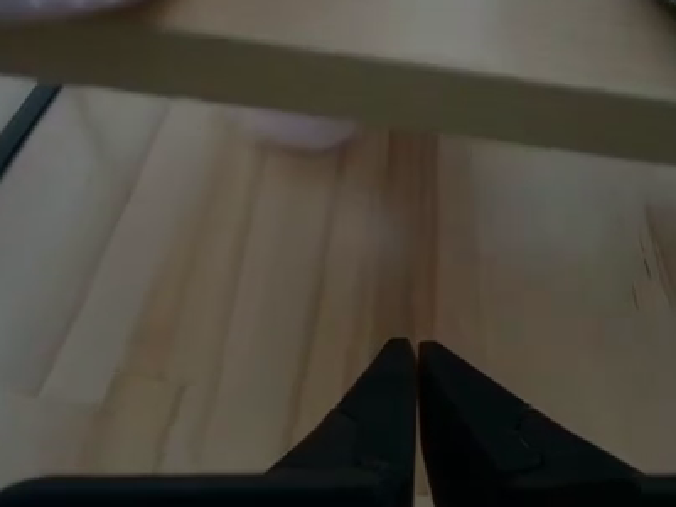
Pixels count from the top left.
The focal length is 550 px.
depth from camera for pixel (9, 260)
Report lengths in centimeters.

23.3 cm

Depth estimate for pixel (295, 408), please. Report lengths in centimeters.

19.6 cm

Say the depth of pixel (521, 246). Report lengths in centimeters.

25.5 cm

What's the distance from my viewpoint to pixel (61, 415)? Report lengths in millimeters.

190 mm

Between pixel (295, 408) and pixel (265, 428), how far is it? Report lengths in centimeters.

1.3 cm

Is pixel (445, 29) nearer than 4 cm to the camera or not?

Nope

